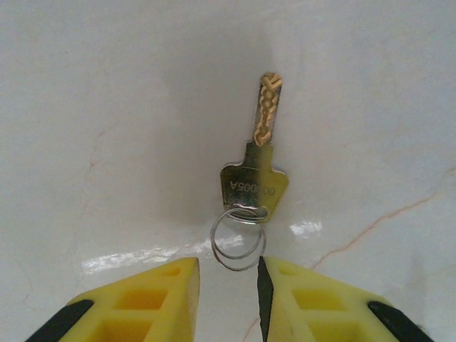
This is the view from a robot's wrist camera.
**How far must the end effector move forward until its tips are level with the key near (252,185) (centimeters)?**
1.9

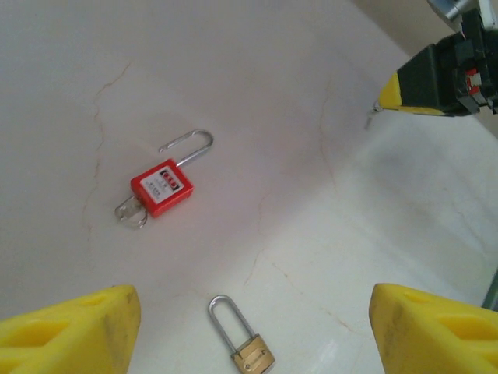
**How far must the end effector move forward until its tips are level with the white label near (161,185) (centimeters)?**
18.6

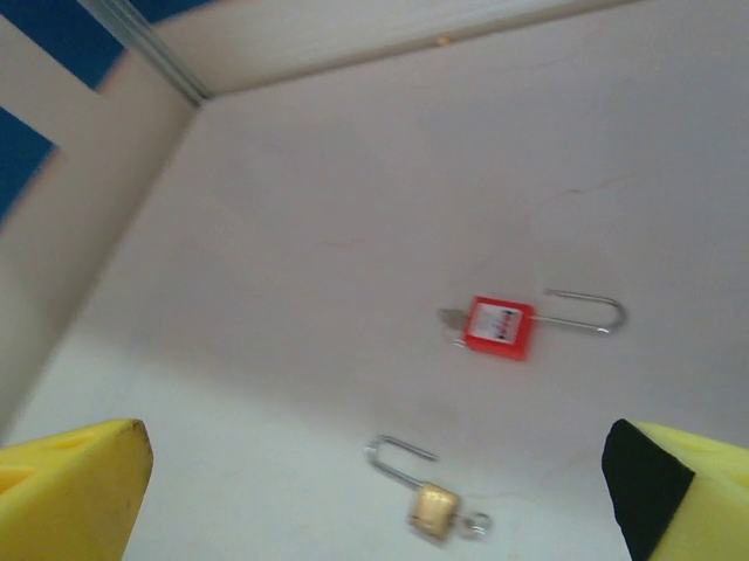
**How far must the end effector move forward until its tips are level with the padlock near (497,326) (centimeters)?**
21.7

